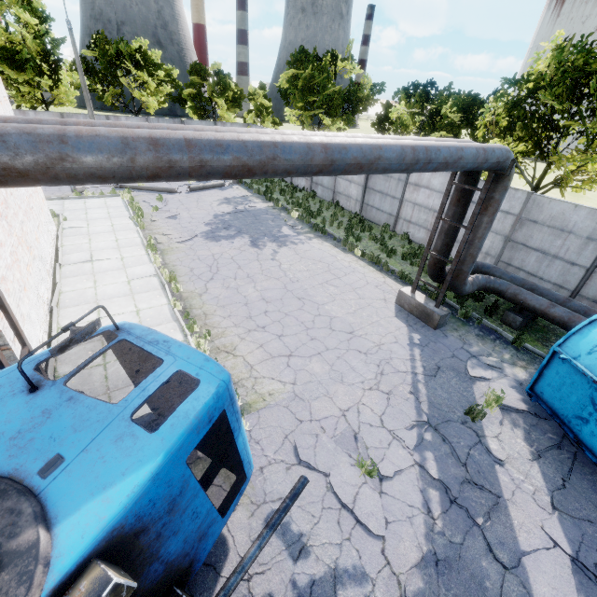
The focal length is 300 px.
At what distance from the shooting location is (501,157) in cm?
707

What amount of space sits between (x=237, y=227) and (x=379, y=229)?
8.17 metres

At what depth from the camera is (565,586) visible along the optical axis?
4.53 m

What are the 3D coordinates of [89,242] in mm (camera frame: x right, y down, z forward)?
(-9076, -2446, 12938)

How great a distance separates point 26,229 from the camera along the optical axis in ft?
28.7

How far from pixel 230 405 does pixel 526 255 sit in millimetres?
13357

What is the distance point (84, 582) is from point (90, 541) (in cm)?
25

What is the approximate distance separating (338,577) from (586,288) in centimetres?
1231

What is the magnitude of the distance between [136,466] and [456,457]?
616cm

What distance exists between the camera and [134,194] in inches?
756

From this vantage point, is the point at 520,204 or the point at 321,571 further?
the point at 520,204

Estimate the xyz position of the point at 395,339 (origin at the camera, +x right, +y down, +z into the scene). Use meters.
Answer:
(2.97, 1.25, 9.19)

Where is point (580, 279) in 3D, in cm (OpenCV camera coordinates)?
(1009, -68, 1067)

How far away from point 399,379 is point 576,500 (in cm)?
379

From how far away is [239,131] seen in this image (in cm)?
467

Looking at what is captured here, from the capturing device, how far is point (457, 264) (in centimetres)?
934

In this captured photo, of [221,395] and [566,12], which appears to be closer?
[221,395]

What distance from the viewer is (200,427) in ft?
9.49

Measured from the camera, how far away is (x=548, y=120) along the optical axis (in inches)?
480

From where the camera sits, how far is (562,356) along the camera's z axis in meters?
6.01

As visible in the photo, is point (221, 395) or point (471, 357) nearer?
point (221, 395)

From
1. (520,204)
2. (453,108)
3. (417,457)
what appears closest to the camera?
(417,457)

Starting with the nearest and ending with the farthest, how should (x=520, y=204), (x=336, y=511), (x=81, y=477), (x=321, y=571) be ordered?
(x=81, y=477)
(x=321, y=571)
(x=336, y=511)
(x=520, y=204)
